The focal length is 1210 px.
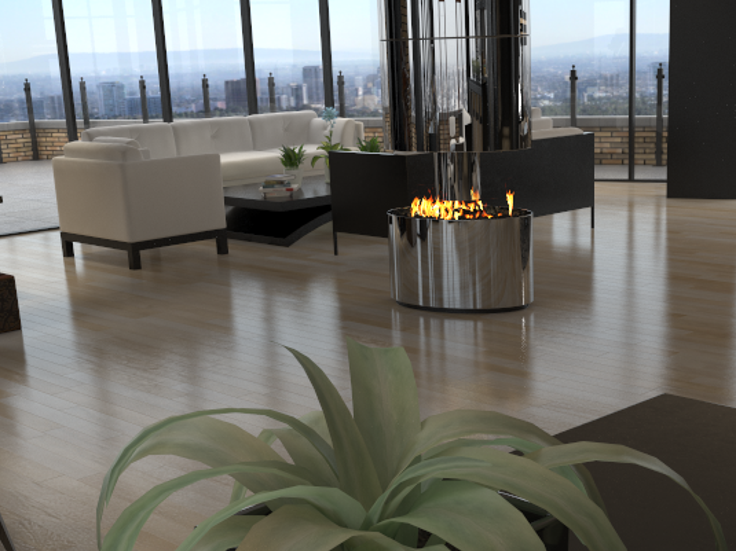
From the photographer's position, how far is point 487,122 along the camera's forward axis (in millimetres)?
6556

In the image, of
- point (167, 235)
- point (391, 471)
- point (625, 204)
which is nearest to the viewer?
point (391, 471)

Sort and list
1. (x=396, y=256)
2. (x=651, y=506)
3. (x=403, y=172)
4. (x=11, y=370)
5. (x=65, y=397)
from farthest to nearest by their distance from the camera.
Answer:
(x=403, y=172), (x=396, y=256), (x=11, y=370), (x=65, y=397), (x=651, y=506)

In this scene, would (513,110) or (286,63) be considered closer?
(513,110)

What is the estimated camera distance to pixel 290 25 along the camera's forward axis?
12515 millimetres

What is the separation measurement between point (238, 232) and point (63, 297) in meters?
2.21

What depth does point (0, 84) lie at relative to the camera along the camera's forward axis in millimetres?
10559

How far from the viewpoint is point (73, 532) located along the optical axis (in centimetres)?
389

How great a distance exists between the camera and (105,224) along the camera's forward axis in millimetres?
8855

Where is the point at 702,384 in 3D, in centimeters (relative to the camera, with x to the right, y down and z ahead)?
(145, 47, 518)

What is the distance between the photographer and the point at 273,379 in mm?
5607

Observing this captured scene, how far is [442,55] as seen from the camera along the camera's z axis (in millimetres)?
6547

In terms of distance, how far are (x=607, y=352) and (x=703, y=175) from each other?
5.74 m

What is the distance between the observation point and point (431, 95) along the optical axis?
662 cm

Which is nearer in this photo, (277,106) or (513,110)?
(513,110)

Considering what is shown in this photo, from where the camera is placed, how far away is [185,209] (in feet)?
29.3

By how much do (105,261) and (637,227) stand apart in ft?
13.5

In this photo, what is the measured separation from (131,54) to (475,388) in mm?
7025

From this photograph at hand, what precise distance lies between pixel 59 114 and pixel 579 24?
17.3 ft

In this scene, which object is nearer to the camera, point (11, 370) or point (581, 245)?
point (11, 370)

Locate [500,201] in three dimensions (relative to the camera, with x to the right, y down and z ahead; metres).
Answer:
(0.73, -0.41, 6.77)

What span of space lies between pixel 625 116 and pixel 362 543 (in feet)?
40.7

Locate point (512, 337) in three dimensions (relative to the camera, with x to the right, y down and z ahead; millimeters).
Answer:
(741, 317, 6194)
